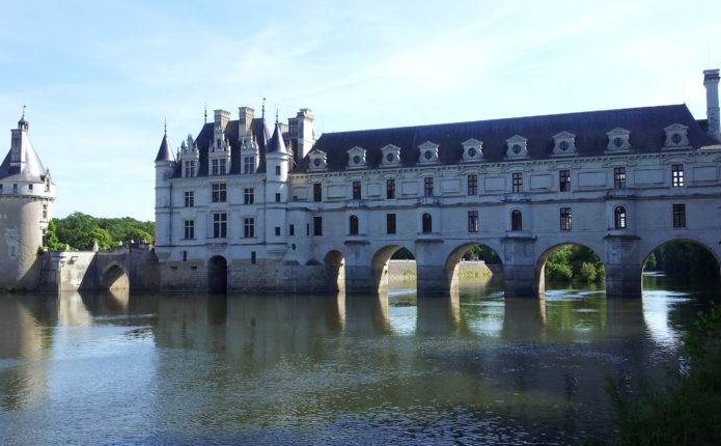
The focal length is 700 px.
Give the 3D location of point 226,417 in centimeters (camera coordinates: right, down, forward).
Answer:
(-265, 386, 1391)

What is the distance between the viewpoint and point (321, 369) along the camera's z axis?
62.8 ft

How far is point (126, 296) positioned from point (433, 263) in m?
25.7

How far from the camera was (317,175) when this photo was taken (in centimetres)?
5336

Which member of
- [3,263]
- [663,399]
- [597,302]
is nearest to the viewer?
[663,399]

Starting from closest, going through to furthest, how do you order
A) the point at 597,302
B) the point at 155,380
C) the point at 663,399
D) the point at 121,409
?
the point at 663,399 < the point at 121,409 < the point at 155,380 < the point at 597,302

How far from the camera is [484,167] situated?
47953mm

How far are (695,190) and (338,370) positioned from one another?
32.0 metres

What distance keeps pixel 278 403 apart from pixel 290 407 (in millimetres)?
439

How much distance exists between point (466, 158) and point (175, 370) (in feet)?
108

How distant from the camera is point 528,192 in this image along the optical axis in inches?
1826

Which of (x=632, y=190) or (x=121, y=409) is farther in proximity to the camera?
(x=632, y=190)

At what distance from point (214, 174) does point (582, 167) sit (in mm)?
27978

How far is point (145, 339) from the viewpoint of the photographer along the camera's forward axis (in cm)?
2657

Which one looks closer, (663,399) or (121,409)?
(663,399)

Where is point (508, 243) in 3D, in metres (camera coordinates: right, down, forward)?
(9.73, 1.33, 45.89)

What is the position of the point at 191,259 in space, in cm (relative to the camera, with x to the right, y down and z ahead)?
(-1349, 294, 5590)

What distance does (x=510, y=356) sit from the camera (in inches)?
823

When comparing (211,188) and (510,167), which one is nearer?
(510,167)

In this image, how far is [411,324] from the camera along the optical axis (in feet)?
102

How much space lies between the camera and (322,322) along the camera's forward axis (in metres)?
32.1

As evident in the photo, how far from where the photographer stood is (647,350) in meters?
21.3

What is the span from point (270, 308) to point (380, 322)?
34.6 feet
